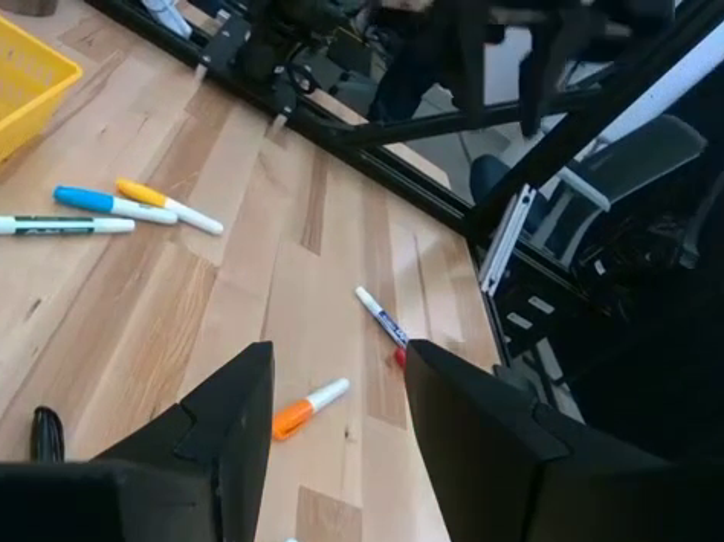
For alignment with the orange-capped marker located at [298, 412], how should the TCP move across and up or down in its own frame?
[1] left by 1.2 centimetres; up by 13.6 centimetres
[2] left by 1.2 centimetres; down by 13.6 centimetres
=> 2
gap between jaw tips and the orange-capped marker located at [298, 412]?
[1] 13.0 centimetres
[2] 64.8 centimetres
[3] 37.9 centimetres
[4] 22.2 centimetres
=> 4
